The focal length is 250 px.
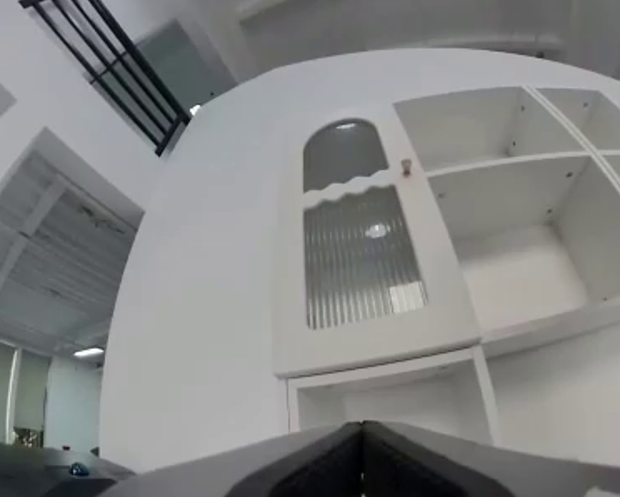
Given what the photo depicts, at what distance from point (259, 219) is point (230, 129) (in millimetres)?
1020

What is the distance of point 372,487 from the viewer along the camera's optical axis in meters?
0.073

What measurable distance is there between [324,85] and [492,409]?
1760 mm

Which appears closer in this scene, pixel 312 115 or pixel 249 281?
pixel 249 281

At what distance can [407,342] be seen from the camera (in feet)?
0.932

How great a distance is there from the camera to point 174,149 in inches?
79.10

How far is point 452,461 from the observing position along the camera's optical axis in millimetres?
45

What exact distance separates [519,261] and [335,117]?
23.73 inches

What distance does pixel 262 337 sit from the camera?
0.670m

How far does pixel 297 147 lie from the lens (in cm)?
63.8

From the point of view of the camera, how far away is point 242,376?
636 millimetres

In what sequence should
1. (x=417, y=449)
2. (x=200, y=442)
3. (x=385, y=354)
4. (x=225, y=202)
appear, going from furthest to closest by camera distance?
1. (x=225, y=202)
2. (x=200, y=442)
3. (x=385, y=354)
4. (x=417, y=449)

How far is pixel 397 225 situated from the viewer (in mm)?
391

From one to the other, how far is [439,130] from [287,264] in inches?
23.87

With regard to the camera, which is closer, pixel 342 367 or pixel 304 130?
pixel 342 367

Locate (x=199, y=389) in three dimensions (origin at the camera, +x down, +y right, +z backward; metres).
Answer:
(0.406, -0.354, -0.677)

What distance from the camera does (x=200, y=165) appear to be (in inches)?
58.88

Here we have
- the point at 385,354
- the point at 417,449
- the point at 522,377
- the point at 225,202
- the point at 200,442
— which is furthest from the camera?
the point at 225,202

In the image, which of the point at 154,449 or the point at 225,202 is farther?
the point at 225,202

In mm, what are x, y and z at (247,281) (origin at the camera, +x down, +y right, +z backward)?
(100, -200, -808)

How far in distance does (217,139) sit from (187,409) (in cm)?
154.5

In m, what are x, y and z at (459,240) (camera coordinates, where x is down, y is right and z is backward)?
(-0.032, 0.385, -0.588)

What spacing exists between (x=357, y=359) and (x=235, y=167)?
119.0cm
